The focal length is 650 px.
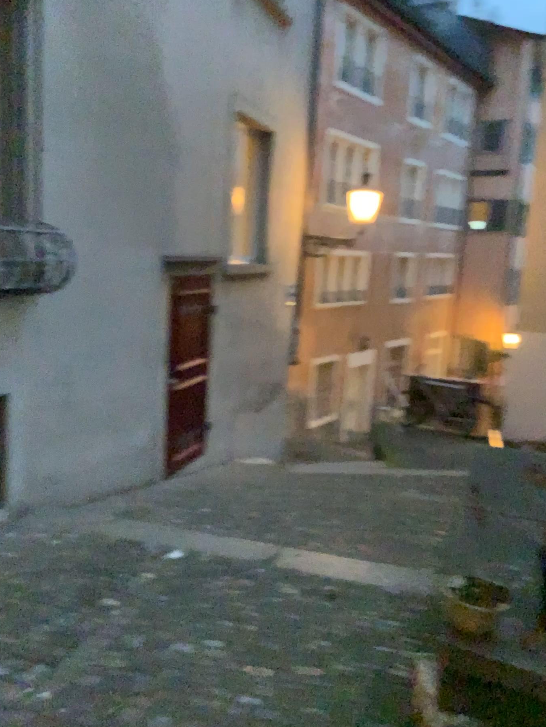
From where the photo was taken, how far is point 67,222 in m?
4.20

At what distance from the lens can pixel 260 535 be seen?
14.6ft

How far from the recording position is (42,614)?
2807mm

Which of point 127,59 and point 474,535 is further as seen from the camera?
point 127,59

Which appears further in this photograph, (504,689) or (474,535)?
(474,535)

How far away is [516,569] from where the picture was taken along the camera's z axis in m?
2.07

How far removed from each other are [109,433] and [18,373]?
90cm

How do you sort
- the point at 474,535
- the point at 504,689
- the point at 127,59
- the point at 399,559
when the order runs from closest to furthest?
the point at 504,689 < the point at 474,535 < the point at 399,559 < the point at 127,59

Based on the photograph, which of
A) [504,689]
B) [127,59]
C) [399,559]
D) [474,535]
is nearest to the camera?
[504,689]

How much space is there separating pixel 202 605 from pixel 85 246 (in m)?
2.51

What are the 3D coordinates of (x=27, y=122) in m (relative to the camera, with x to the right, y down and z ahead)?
(-1.48, -1.46, 3.89)

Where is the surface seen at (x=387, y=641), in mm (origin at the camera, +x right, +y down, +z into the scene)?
(489, 1193, 2798)

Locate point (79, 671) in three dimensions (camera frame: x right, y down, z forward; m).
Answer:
(-0.70, 1.12, 2.37)

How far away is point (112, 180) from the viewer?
176 inches

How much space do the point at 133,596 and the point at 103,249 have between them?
96.0 inches

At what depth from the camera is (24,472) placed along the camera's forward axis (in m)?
4.31

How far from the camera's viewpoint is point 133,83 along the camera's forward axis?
4485 millimetres

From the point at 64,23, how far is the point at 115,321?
1978 millimetres

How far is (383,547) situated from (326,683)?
208 cm

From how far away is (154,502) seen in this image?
191 inches

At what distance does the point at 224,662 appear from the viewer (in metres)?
2.52

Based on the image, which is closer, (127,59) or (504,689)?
(504,689)

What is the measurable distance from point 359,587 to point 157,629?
120 cm
